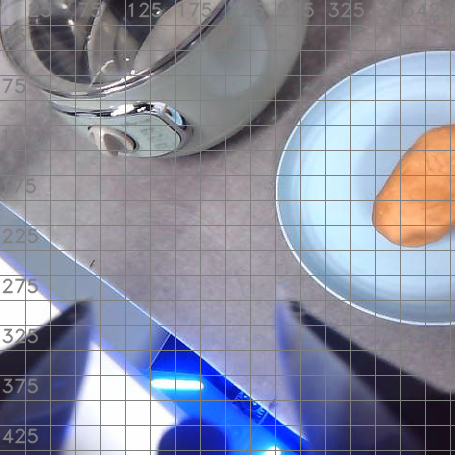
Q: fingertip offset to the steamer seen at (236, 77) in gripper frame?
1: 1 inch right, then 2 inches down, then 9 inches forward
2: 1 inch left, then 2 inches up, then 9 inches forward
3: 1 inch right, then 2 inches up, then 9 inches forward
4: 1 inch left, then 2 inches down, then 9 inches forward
3

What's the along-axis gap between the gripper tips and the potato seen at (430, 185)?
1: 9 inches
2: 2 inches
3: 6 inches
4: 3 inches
3

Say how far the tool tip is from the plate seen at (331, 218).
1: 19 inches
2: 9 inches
2

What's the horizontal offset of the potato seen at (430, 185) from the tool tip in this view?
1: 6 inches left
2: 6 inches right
2

